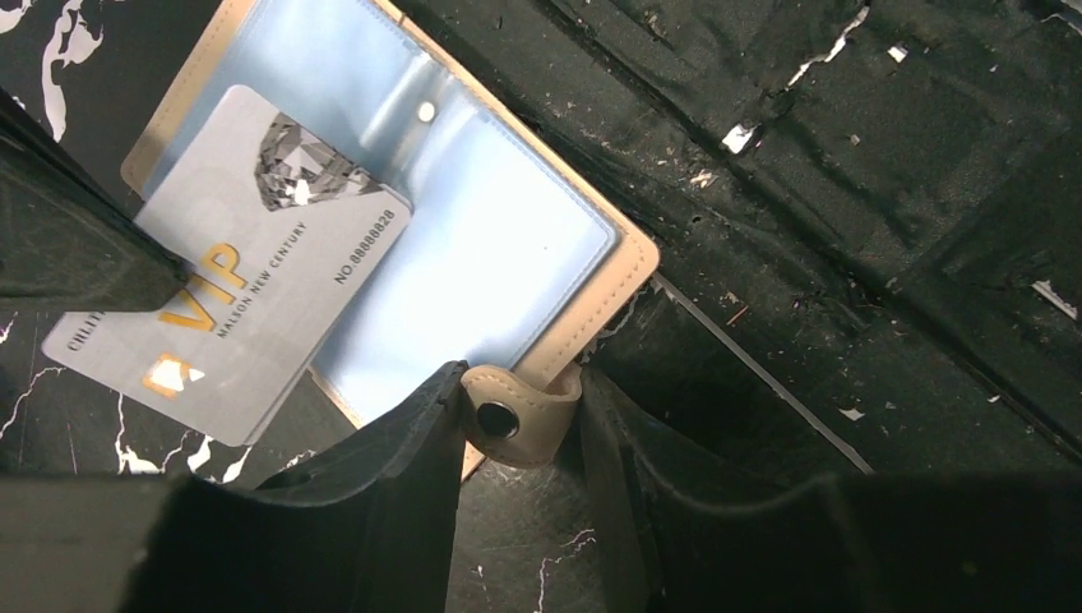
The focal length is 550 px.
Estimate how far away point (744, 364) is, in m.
0.139
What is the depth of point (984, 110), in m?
0.119
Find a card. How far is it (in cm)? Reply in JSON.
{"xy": [276, 216], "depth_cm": 14.5}
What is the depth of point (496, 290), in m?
0.143
